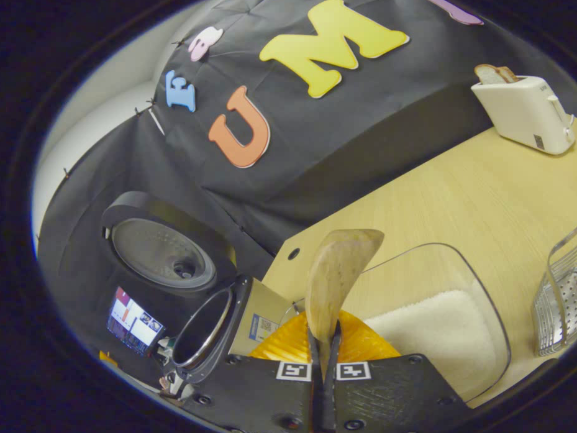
Point (374, 179) lies at roughly 58.6cm from the camera.
Point (460, 277) lies at roughly 17.7cm from the camera.
Point (327, 273) lies at roughly 9.1cm from the camera.
Point (370, 183) lies at roughly 60.2cm from the camera.
